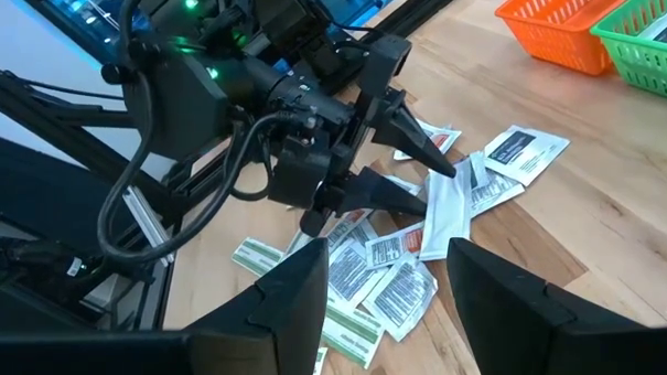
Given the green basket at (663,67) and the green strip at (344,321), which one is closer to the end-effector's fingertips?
The green strip.
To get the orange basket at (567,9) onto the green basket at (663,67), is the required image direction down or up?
Down.
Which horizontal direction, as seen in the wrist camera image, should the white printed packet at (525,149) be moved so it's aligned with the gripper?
Left.
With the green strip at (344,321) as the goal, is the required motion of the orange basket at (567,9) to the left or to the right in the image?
Left.
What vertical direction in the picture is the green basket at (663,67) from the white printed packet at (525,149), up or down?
Up.
